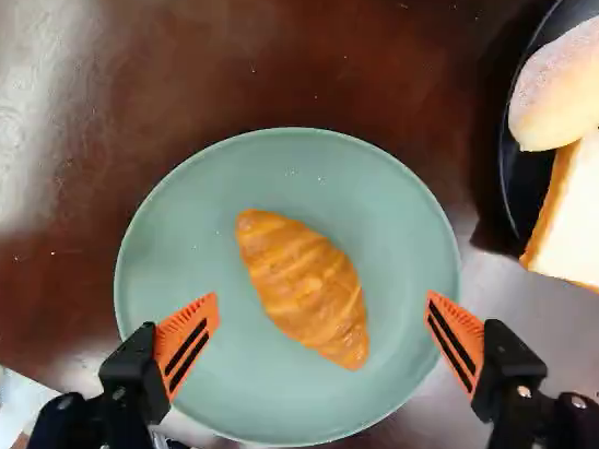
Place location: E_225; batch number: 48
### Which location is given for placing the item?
E_225

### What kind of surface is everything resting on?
Everything is resting on a shiny, dark brown tabletop.

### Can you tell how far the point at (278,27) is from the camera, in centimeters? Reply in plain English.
Depth: 17.7 cm.

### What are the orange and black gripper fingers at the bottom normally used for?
They are used for grasping and holding objects so they can be moved.

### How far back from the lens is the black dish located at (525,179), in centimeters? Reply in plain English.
19.3 cm, roughly.

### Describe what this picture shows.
A croissant sits on a round green plate between two gripper fingers, with more bread in a black dish at the upper right.

